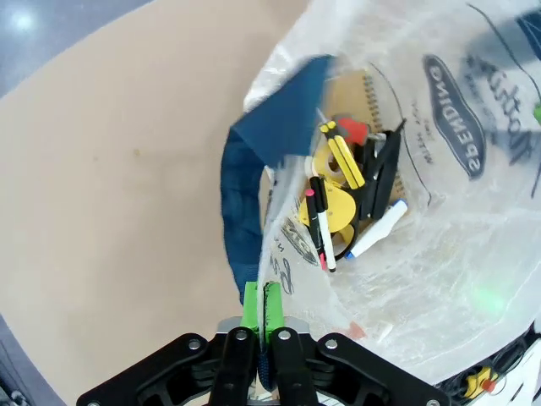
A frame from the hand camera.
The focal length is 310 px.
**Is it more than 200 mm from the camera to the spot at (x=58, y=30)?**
yes

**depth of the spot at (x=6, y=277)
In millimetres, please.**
331 mm

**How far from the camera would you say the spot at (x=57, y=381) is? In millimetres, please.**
363 mm

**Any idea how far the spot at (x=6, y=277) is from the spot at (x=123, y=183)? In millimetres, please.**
249 mm

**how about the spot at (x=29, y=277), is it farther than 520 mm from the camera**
no

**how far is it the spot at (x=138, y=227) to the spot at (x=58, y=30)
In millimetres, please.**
305 mm

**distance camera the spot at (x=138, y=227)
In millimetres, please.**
364 mm

